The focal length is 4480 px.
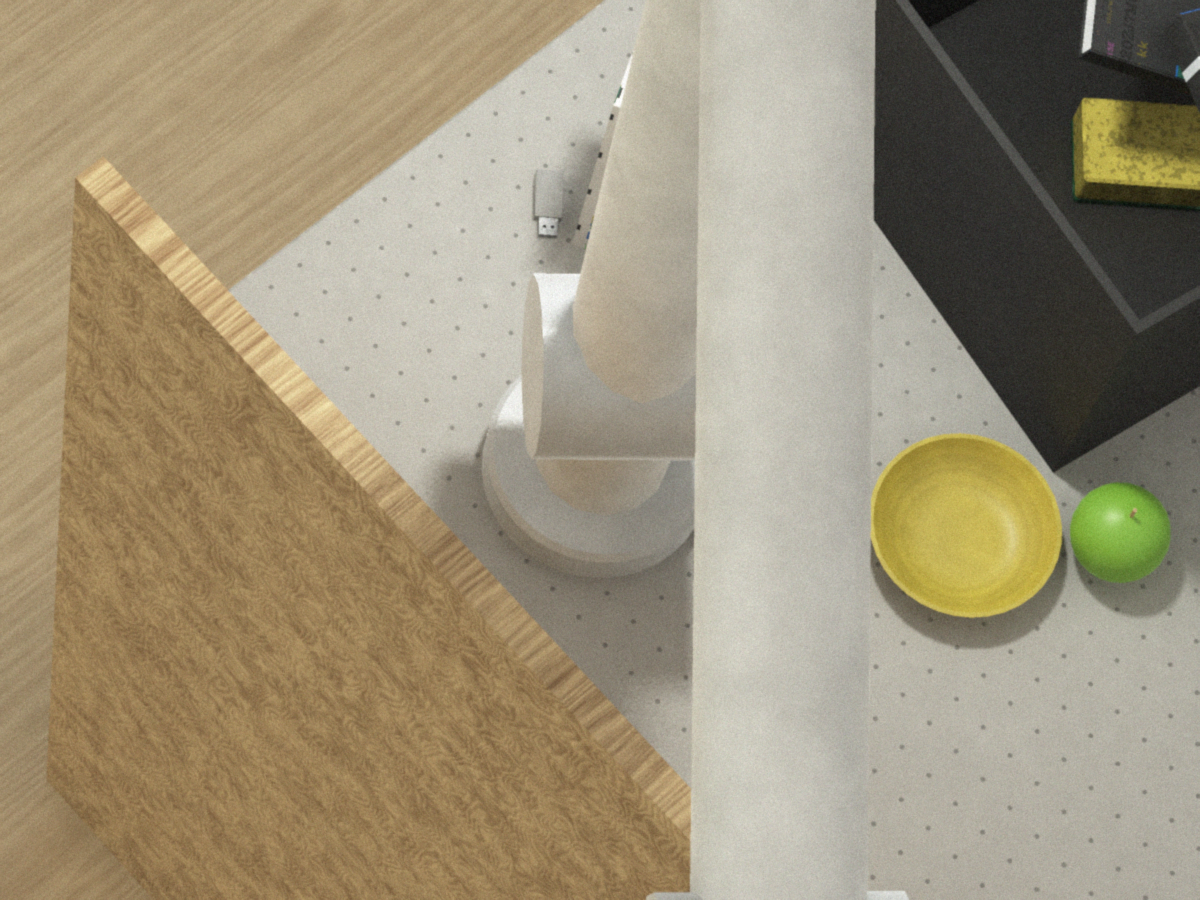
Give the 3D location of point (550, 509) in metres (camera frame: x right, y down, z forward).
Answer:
(-0.030, 0.036, 2.707)

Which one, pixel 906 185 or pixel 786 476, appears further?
pixel 906 185

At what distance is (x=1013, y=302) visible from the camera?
8.933ft

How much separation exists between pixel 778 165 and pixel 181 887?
1415 mm

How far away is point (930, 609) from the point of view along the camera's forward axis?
9.031ft

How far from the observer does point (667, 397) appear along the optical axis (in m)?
2.556

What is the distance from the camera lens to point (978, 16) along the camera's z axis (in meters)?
2.908

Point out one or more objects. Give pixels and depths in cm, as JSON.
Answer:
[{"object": "USB stick", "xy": [548, 201], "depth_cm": 281.4}]

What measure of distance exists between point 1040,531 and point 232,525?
1.658 ft

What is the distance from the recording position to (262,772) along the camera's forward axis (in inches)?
115.52

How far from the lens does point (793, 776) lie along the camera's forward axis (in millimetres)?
2019

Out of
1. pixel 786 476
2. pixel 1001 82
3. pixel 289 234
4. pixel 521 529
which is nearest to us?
pixel 786 476

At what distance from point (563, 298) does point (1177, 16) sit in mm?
435

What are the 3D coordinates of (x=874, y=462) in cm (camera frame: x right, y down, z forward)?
(17.0, 0.8, 278.4)

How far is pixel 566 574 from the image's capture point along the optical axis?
2.731 meters

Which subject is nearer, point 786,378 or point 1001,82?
point 786,378

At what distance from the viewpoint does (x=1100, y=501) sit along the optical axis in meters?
2.738

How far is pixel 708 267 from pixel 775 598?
158 mm
